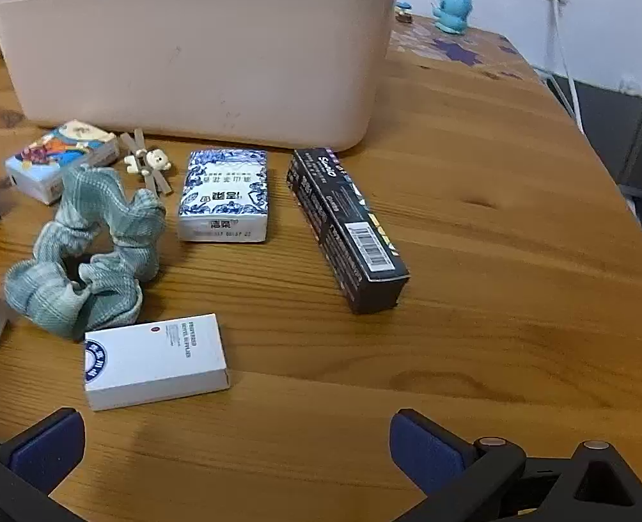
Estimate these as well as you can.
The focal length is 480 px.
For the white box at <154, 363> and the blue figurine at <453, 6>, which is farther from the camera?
the blue figurine
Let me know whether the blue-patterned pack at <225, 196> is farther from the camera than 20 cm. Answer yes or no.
yes
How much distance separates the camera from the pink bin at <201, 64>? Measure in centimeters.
around 26.8 cm
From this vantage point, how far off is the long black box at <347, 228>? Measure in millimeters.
around 239 mm
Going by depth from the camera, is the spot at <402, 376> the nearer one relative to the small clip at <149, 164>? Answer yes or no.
yes
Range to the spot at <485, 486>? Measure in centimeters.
around 7.5 cm
